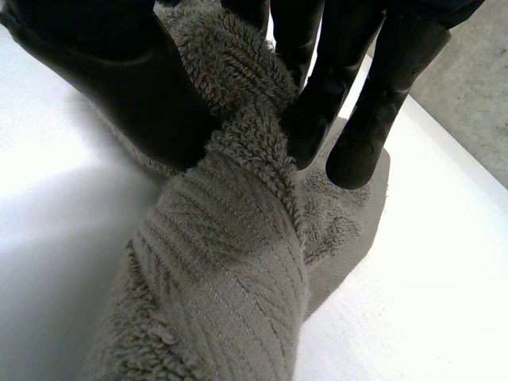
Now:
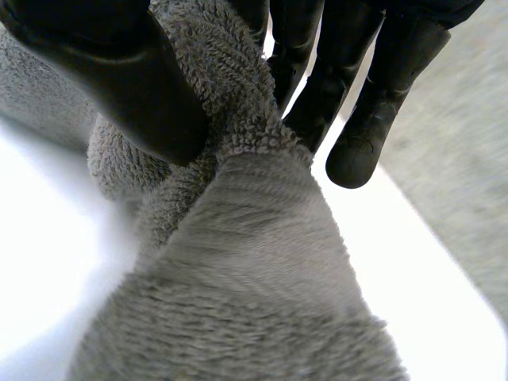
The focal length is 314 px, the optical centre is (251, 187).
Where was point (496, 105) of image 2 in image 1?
out of view
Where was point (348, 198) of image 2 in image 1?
[461, 189]
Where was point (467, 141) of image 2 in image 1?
out of view
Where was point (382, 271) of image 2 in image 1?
out of view
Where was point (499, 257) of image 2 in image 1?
out of view
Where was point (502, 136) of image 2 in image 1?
out of view
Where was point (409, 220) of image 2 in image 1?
out of view
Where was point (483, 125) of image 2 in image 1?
out of view
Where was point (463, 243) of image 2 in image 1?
out of view
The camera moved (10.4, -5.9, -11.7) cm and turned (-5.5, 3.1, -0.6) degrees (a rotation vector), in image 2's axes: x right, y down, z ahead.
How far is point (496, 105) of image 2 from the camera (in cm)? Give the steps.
Same point in image 1: out of view, so can't triangulate
Depth ≈ 57.4 cm
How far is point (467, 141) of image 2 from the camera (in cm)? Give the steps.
Same point in image 1: out of view, so can't triangulate
Depth ≈ 61.6 cm
